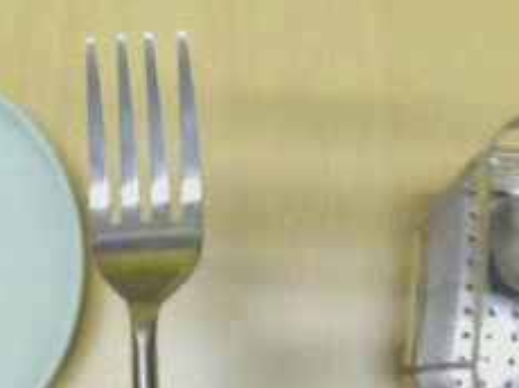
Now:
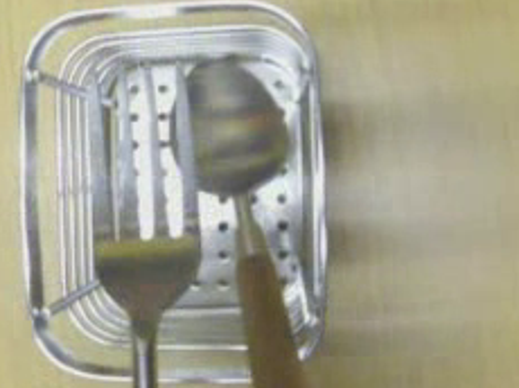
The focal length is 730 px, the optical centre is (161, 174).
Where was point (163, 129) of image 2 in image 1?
[459, 251]
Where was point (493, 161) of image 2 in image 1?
out of view
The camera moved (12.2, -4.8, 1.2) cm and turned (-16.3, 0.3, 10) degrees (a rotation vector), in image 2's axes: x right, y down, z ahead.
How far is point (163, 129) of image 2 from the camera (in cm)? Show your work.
Match in image 1: (459, 251)
Lens distortion: too large to triangulate
Depth by eye ≈ 27.4 cm
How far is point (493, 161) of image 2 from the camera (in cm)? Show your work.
Match in image 1: out of view, so can't triangulate
Depth by eye ≈ 25.7 cm
